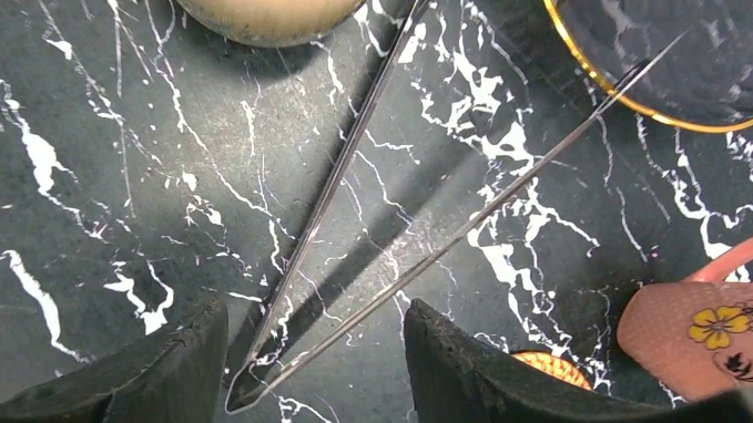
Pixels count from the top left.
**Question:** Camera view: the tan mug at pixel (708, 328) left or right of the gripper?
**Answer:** Right.

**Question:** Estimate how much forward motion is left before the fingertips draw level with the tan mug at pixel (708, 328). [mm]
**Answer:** 40 millimeters.

